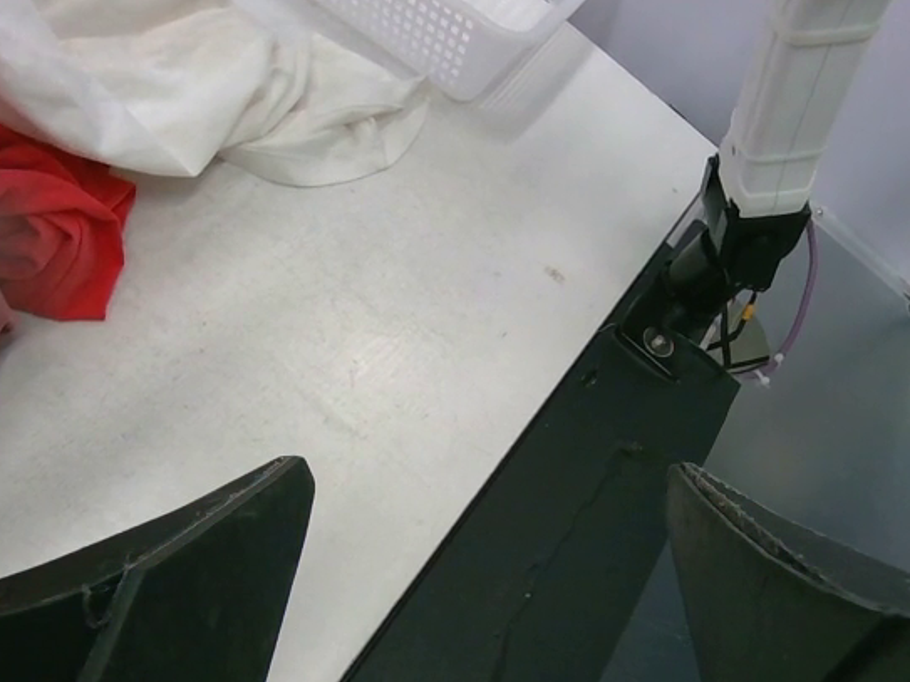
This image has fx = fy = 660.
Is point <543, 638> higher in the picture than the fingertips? no
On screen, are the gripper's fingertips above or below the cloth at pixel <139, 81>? below
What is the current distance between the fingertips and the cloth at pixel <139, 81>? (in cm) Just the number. 40.6
